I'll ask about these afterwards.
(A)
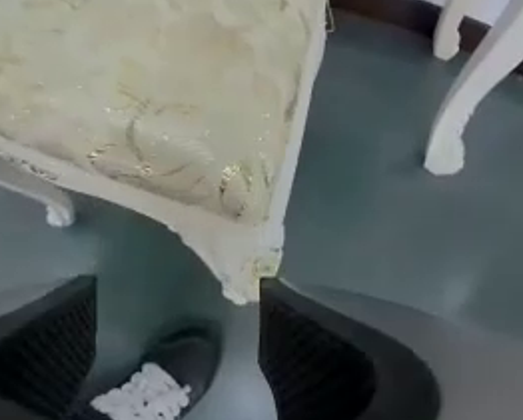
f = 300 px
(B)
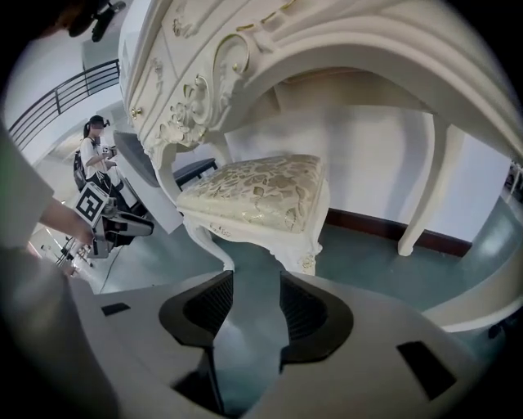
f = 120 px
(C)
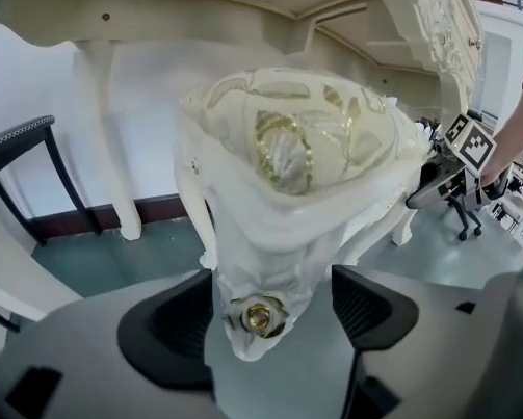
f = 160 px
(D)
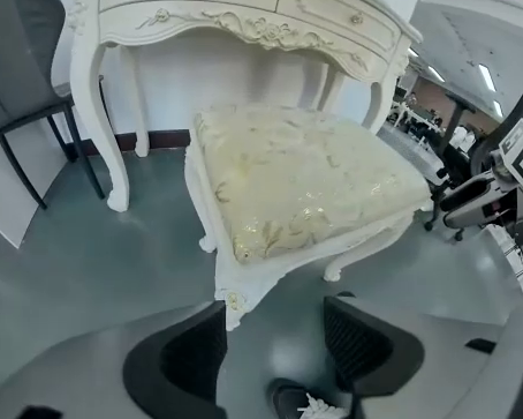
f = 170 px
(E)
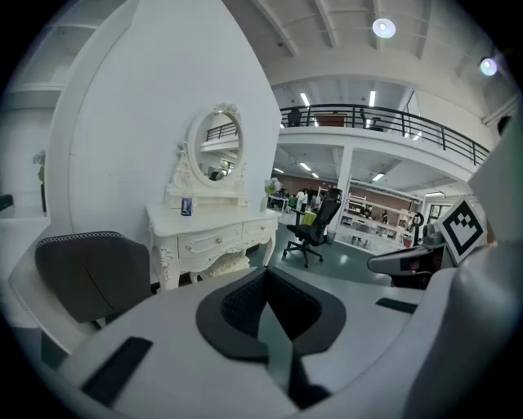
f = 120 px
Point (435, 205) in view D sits 82.8 cm from the camera.
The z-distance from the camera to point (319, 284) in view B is 7.7 cm.
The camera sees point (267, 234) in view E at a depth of 105.3 cm.
